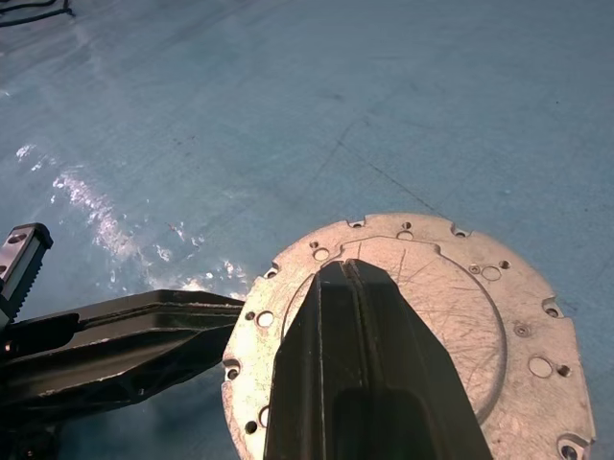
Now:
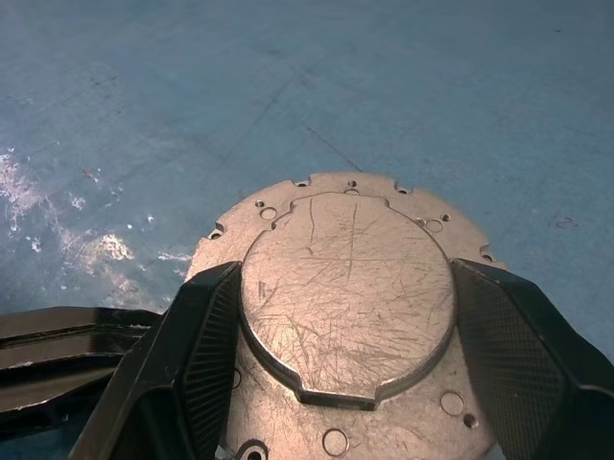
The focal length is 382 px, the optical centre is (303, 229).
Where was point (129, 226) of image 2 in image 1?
[209, 275]
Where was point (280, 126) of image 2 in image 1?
[347, 169]
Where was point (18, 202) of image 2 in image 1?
[116, 256]
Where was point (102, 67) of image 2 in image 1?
[182, 127]
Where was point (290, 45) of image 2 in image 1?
[352, 88]
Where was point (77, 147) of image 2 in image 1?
[163, 202]
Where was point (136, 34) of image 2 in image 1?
[211, 94]
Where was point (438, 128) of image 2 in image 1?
[514, 157]
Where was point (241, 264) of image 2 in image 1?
moved
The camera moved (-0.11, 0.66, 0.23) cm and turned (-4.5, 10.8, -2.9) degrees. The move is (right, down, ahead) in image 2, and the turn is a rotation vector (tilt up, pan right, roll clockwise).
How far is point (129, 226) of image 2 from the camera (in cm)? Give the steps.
In image 1: (209, 275)
Lens distortion: small
With the camera's turn undone = (209, 275) rotated by (4.5, -10.8, 2.9) degrees = (127, 240)
Parallax in y = 240 - 226 = 14 px
Pixels from centre = 240 - 229 = 11 px
Depth = (focal length · move down - pixels from centre · move ahead) / parallax = (382 · 0.66 - 11 · 0.23) / 14 = (252.12 - 2.53) / 14 = 249.59 / 14 = 17.8 cm
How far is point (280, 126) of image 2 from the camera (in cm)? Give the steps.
In image 1: (347, 169)
Lens distortion: small
With the camera's turn undone = (347, 169) rotated by (4.5, -10.8, 2.9) degrees = (279, 139)
Parallax in y = 139 - 126 = 13 px
Pixels from centre = 139 - 229 = -90 px
Depth = (focal length · move down - pixels from centre · move ahead) / parallax = (382 · 0.66 - (-90) · 0.23) / 13 = (252.12 - (-20.7)) / 13 = 272.82 / 13 = 21.0 cm
